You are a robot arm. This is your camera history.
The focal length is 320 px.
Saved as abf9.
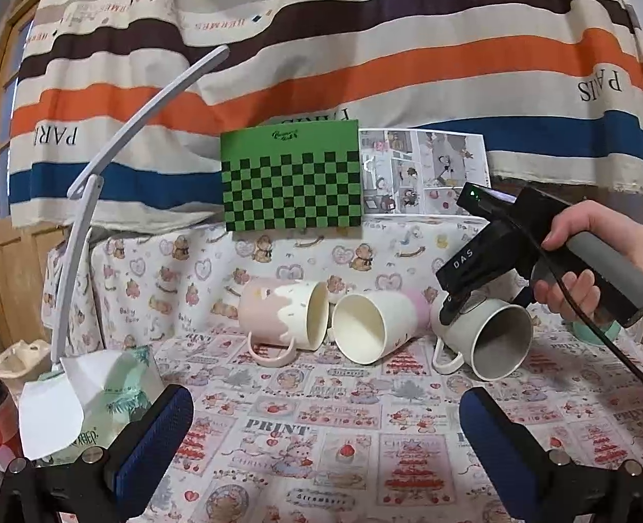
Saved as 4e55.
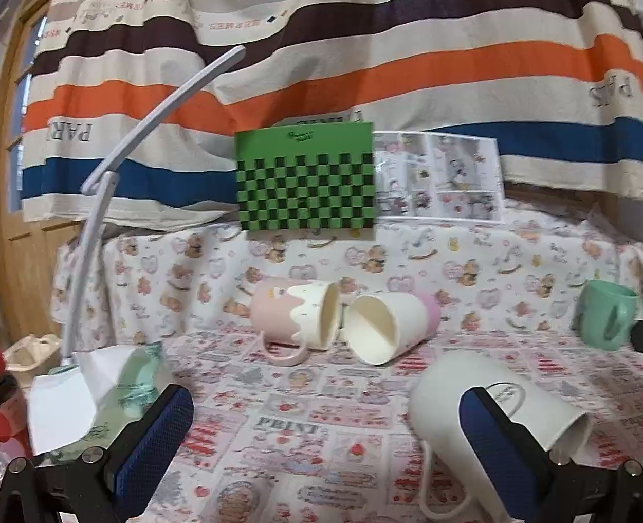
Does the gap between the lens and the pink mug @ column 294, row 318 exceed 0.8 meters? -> No.
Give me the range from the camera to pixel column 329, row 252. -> Approximately 0.411 meters.
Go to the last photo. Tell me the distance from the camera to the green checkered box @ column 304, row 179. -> Looks like 0.374 meters.
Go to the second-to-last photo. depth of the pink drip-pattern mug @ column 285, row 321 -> That's 0.337 meters.
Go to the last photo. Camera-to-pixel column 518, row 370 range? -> Approximately 0.292 meters.
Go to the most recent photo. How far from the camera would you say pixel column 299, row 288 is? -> The depth is 0.358 meters.
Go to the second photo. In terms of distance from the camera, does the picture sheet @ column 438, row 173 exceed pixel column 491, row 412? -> Yes.
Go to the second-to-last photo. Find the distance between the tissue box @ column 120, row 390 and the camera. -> That's 0.187 meters.
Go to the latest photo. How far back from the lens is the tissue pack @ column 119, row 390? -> 0.181 meters from the camera.
